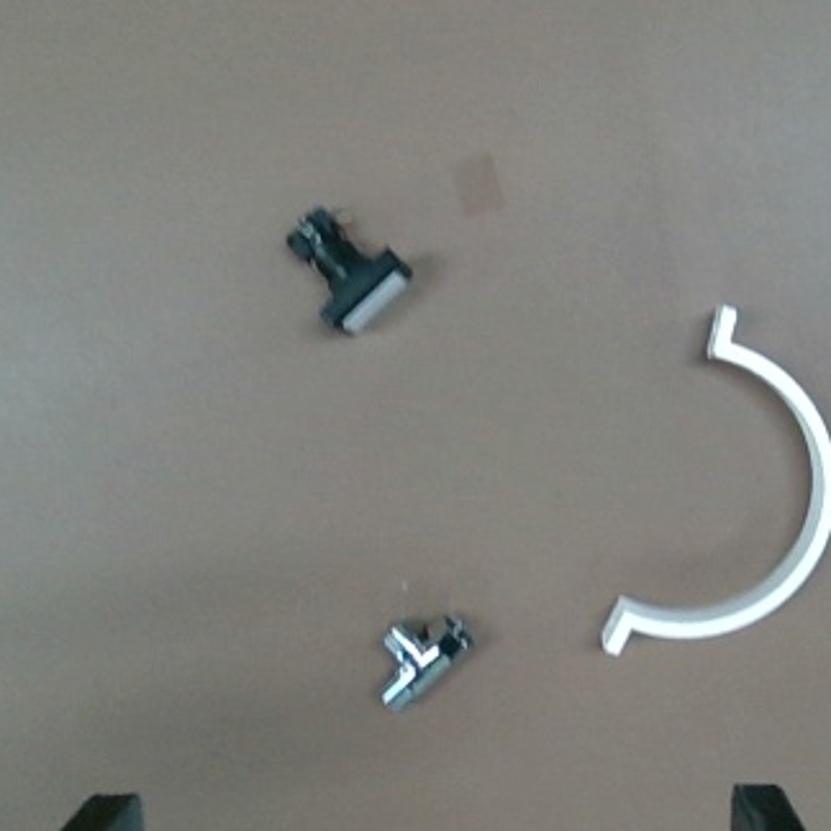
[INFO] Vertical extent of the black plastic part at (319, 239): 3.1 cm
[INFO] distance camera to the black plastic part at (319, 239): 52.3 cm
